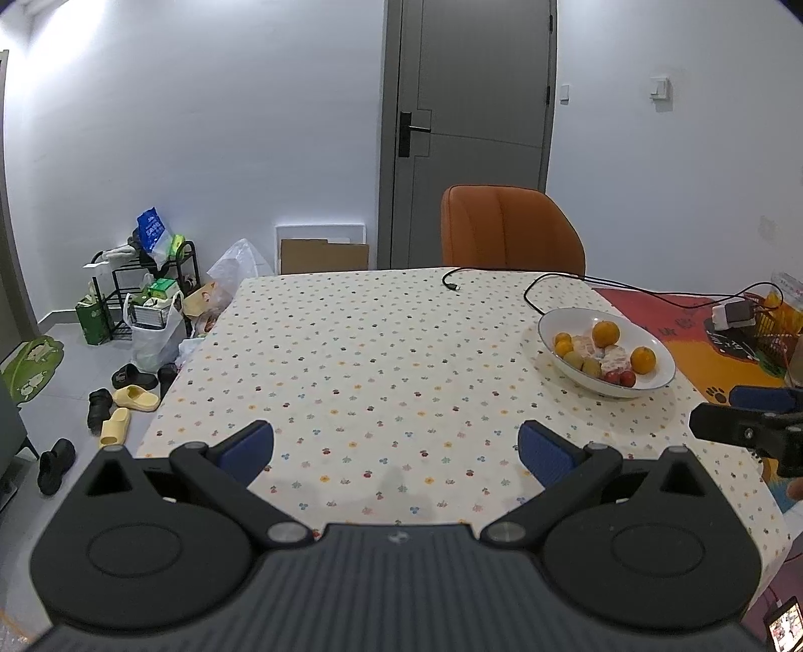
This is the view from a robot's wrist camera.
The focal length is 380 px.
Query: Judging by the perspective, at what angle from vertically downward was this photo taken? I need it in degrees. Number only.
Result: 61
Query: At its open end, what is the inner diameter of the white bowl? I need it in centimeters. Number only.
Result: 19
